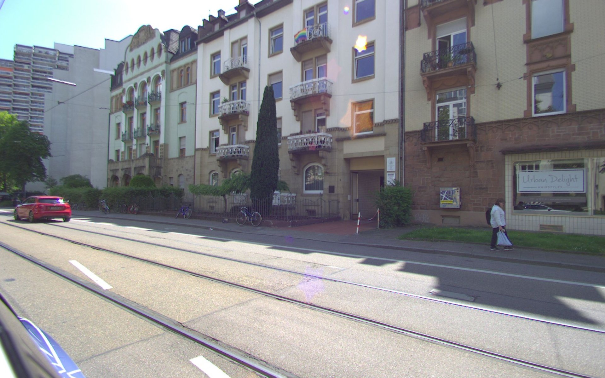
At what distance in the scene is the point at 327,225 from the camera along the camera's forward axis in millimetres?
17036

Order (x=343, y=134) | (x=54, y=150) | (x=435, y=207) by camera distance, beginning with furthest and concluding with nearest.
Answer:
(x=54, y=150), (x=343, y=134), (x=435, y=207)

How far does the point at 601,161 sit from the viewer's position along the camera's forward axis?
1340 centimetres

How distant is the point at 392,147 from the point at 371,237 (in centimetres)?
722

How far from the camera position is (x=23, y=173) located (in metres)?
46.0

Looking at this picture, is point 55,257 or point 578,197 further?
point 578,197

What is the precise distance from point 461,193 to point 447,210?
1115mm

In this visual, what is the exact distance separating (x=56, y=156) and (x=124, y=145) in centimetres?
3406

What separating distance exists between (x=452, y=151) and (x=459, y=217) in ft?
11.0

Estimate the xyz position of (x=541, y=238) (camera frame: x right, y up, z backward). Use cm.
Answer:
(815, -166, -1052)

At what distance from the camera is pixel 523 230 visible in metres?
14.3

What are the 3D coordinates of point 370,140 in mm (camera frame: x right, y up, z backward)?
(4335, 2779, -18739)

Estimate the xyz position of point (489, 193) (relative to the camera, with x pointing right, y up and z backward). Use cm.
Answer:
(922, -27, -1513)

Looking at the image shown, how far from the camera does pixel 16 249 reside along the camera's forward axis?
878 cm

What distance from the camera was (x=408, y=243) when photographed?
11122 mm

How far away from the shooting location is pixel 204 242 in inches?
435

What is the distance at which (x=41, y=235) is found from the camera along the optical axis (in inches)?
485

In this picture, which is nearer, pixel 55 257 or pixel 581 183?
pixel 55 257

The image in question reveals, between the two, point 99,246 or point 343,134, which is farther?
point 343,134

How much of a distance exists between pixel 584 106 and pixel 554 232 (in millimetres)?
5268

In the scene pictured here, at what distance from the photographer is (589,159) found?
13411 millimetres

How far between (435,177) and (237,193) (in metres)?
11.8

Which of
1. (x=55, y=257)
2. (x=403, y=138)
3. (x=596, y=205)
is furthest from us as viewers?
(x=403, y=138)
